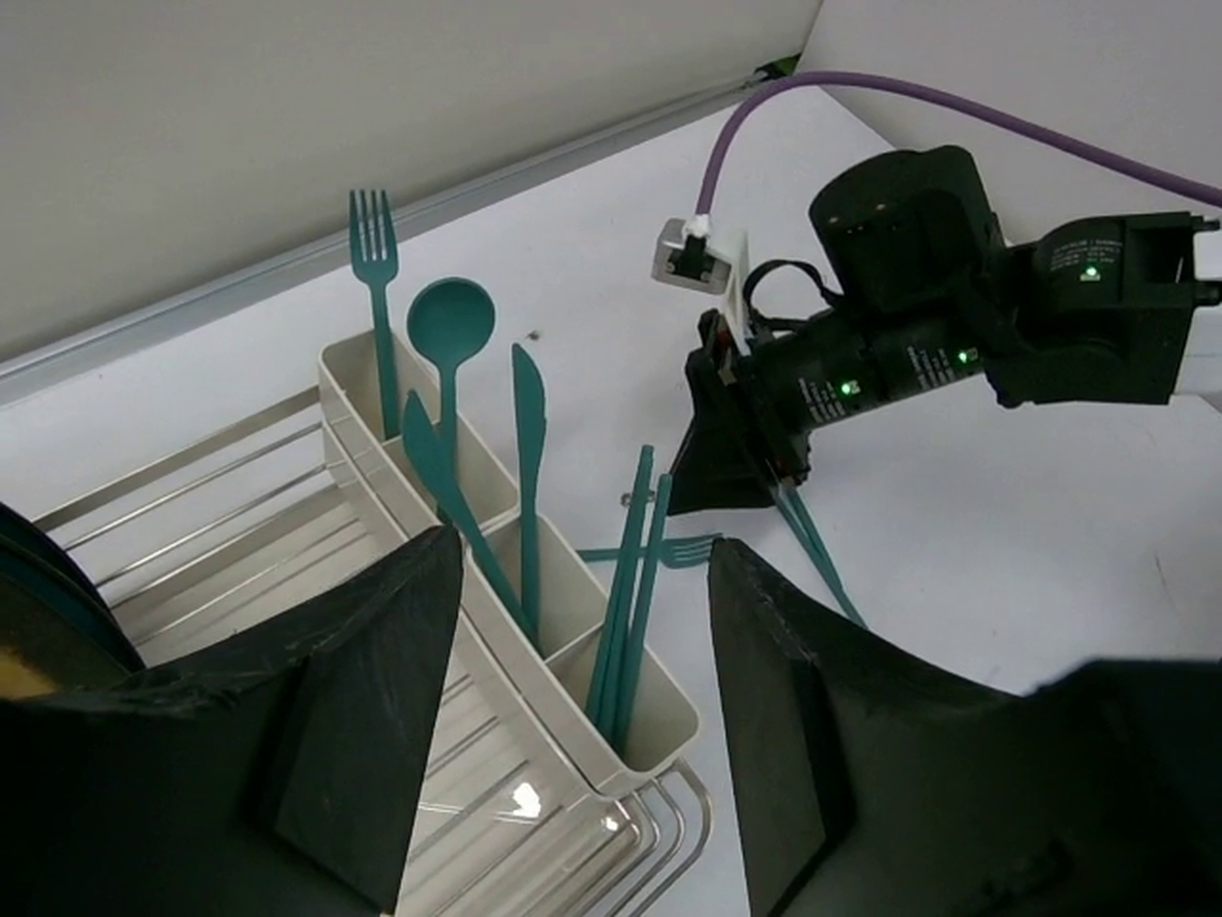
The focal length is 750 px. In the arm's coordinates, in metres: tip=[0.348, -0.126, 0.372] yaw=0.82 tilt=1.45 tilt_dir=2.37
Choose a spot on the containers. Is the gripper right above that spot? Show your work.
Containers: pixel (659, 717)
Going straight down, the gripper lands at: (503, 804)
Gap right in the picture ≈ 0.062 m
Gap up in the picture ≈ 0.021 m
Picture right, in the arm's axes = (cos(yaw), sin(yaw)) = (cos(0.82), sin(0.82)) = (0.682, 0.731)
Picture up, in the arm's axes = (-sin(yaw), cos(yaw)) = (-0.731, 0.682)
Move = gap right · picture right + gap up · picture up = 0.062 · (0.682, 0.731) + 0.021 · (-0.731, 0.682) = (0.027, 0.060) m
Goal = tip + move = (0.348, -0.126) + (0.027, 0.060) = (0.375, -0.066) m
Length of the move = √(0.027² + 0.060²) = 0.066 m
Lined up (within 0.02 m)? 0.066 ≥ 0.02, so no
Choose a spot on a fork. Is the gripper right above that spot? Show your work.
Fork: pixel (375, 287)
Going straight down, the gripper lands at: (503, 804)
Gap right in the picture ≈ -0.092 m
Gap up in the picture ≈ 0.212 m
Picture right, in the arm's axes = (cos(yaw), sin(yaw)) = (cos(0.82), sin(0.82)) = (0.682, 0.731)
Picture up, in the arm's axes = (-sin(yaw), cos(yaw)) = (-0.731, 0.682)
Move = gap right · picture right + gap up · picture up = -0.092 · (0.682, 0.731) + 0.212 · (-0.731, 0.682) = (-0.218, 0.077) m
Goal = tip + move = (0.348, -0.126) + (-0.218, 0.077) = (0.130, -0.049) m
Length of the move = √((-0.218)² + 0.077²) = 0.231 m
Lined up (within 0.02 m)? 0.231 ≥ 0.02, so no
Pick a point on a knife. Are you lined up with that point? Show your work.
Knife: pixel (529, 449)
Going straight down, the gripper lands at: (503, 804)
Gap right in the picture ≈ -0.008 m, ignoring height (the point only appears right of the landing spot because of the viewpoint)
Gap up in the picture ≈ 0.117 m
Picture right, in the arm's axes = (cos(yaw), sin(yaw)) = (cos(0.82), sin(0.82)) = (0.682, 0.731)
Picture up, in the arm's axes = (-sin(yaw), cos(yaw)) = (-0.731, 0.682)
Move = gap right · picture right + gap up · picture up = -0.008 · (0.682, 0.731) + 0.117 · (-0.731, 0.682) = (-0.091, 0.074) m
Goal = tip + move = (0.348, -0.126) + (-0.091, 0.074) = (0.257, -0.052) m
Length of the move = √((-0.091)² + 0.074²) = 0.117 m
Lined up (within 0.02 m)? 0.117 ≥ 0.02, so no
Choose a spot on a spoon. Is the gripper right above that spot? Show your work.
Spoon: pixel (449, 321)
Going straight down, the gripper lands at: (503, 804)
Gap right in the picture ≈ -0.050 m
Gap up in the picture ≈ 0.180 m
Picture right, in the arm's axes = (cos(yaw), sin(yaw)) = (cos(0.82), sin(0.82)) = (0.682, 0.731)
Picture up, in the arm's axes = (-sin(yaw), cos(yaw)) = (-0.731, 0.682)
Move = gap right · picture right + gap up · picture up = -0.050 · (0.682, 0.731) + 0.180 · (-0.731, 0.682) = (-0.166, 0.086) m
Goal = tip + move = (0.348, -0.126) + (-0.166, 0.086) = (0.182, -0.040) m
Length of the move = √((-0.166)² + 0.086²) = 0.187 m
Lined up (within 0.02 m)? 0.187 ≥ 0.02, so no
